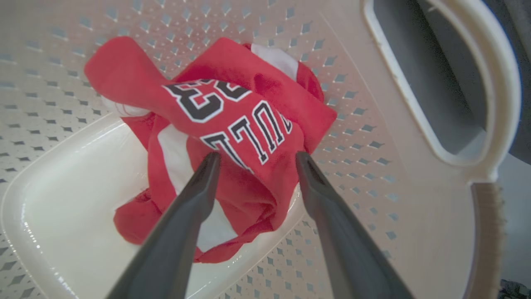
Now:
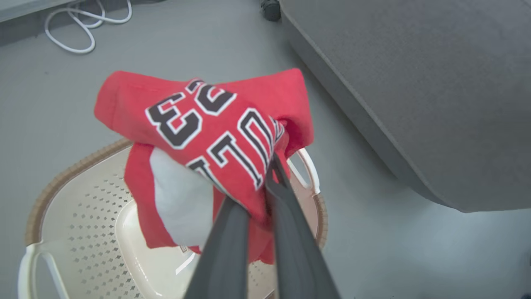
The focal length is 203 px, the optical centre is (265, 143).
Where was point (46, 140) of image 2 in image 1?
out of view
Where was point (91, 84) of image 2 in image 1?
out of view
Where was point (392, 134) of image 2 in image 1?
out of view
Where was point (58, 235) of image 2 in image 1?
out of view
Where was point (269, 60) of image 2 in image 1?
out of view
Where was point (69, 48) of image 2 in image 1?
out of view
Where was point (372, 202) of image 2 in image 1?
hidden
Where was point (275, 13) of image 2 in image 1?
out of view
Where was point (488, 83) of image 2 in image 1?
out of view
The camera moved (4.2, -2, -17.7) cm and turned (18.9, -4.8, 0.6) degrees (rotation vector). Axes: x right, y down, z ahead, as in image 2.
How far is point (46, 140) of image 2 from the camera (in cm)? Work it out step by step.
Same point in image 1: out of view, so can't triangulate
Depth by eye ≈ 35.3 cm
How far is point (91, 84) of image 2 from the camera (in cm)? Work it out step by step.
Same point in image 1: out of view, so can't triangulate
Depth by eye ≈ 40.7 cm
